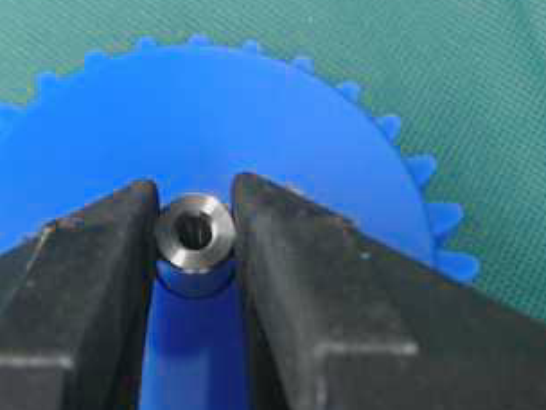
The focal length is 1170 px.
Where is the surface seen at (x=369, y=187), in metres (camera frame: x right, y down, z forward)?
(0.014, -0.003, 0.177)

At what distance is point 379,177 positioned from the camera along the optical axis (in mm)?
175

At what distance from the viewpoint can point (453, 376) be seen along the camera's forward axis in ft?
0.29

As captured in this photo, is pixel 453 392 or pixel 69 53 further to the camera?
pixel 69 53

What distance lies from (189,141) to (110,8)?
7.2 centimetres

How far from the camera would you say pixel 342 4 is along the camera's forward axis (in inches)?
9.28

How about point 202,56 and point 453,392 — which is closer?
point 453,392

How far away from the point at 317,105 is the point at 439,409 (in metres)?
0.10

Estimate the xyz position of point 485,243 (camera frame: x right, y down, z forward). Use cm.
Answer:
(3.9, 0.7, 21.9)

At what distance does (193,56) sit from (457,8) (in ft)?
0.26

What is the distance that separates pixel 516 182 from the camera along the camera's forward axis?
0.735ft

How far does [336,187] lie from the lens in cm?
17.3

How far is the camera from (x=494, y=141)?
227mm

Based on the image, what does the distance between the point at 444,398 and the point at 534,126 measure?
151 millimetres

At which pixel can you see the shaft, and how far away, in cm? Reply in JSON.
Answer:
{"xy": [196, 234], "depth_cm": 16.4}

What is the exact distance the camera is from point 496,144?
8.91 inches

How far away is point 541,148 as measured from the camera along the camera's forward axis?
0.23 metres
